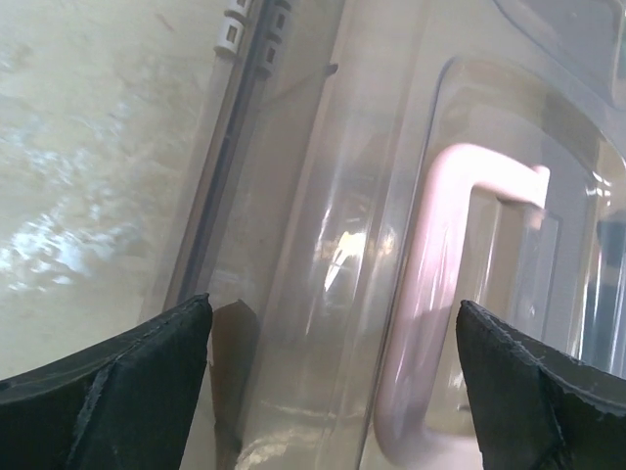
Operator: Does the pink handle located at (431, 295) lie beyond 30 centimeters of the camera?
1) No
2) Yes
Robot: 1)
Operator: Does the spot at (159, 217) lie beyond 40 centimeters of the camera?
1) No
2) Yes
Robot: 1)
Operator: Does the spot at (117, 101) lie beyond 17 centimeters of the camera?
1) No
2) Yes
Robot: 2)
